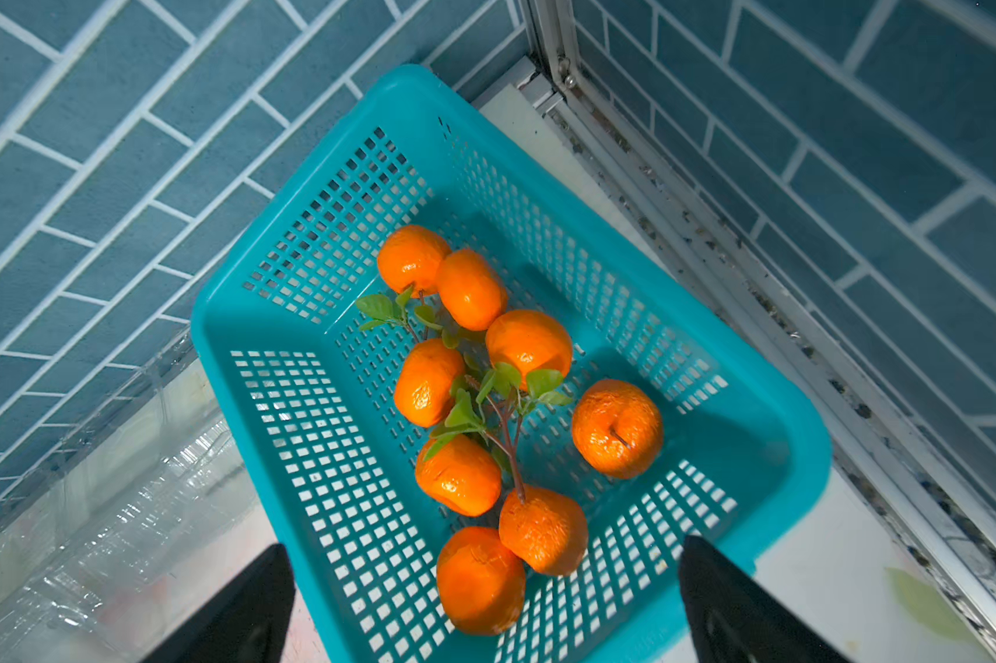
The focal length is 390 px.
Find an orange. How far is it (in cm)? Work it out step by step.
Location: (479, 573)
Opposite edges: (437, 581), (525, 581)
Span in pixels = 525 - 437 = 88 px
Actual span: about 5.8 cm
Distance from the camera = focal length * actual span / span in pixels = 390 * 5.8 / 88 = 25.7 cm
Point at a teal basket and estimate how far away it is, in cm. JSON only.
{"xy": [413, 161], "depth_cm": 33.8}
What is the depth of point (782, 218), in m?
0.267
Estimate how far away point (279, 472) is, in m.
0.270
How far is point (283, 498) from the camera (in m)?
0.257
